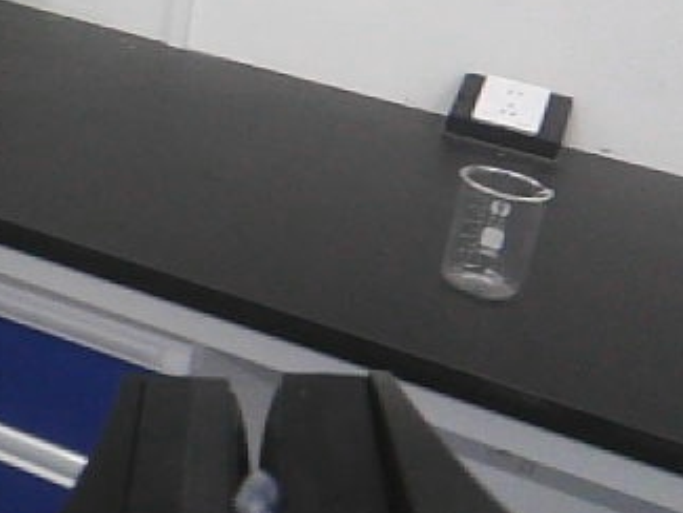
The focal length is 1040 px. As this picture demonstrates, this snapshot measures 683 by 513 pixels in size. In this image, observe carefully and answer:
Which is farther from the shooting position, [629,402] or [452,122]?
[452,122]

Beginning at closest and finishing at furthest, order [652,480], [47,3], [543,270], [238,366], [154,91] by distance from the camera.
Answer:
[652,480] < [238,366] < [543,270] < [154,91] < [47,3]

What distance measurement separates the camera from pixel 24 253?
0.825m

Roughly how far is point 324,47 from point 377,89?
95 millimetres

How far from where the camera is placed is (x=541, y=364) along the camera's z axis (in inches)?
30.98

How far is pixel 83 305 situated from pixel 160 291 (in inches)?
3.67

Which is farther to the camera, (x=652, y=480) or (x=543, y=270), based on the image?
(x=543, y=270)

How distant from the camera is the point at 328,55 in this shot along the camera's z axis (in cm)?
144.7

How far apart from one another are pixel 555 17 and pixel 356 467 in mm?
1318

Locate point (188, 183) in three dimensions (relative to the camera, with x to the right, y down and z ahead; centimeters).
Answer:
(-14.7, -6.9, 98.2)

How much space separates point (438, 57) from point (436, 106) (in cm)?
6.7

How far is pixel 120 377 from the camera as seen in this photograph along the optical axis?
0.858 m

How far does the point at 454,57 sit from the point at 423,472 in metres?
1.343

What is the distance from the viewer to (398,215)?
1.013 m

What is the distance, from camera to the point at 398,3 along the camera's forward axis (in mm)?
1395

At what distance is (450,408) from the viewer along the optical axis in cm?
76.1

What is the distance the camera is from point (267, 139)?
1.159m

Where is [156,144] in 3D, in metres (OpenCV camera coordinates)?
(-0.195, -0.118, 1.075)

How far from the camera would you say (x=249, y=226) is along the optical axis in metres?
0.914

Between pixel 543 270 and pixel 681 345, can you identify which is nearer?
pixel 681 345

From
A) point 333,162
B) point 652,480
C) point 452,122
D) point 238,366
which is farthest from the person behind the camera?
point 452,122

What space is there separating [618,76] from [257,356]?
76.1cm

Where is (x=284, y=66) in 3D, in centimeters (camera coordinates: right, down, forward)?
(-8.1, -27.4, 147.1)
